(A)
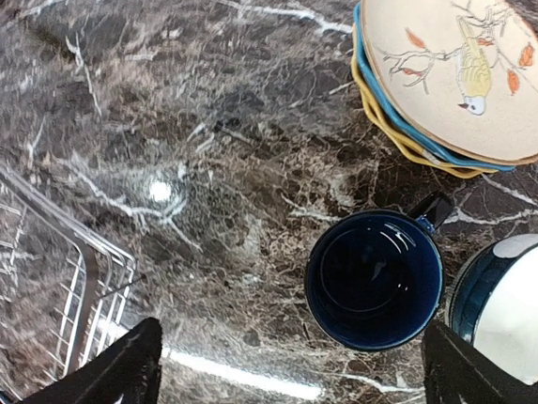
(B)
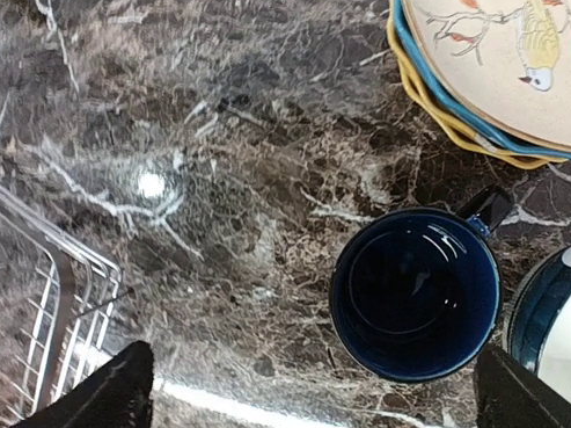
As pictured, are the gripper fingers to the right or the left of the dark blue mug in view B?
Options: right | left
left
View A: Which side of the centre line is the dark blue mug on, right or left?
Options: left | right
right
